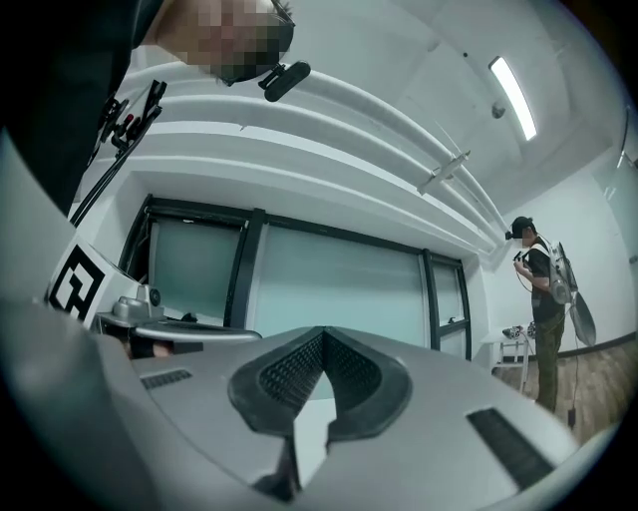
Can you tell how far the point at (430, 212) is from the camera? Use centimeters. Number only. 116.5
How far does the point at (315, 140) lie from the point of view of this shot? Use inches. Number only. 26.9
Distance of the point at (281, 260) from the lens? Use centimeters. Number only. 99.7
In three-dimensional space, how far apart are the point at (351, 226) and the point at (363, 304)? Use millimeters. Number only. 613
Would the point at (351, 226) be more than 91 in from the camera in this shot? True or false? false
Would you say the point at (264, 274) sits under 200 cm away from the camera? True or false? true
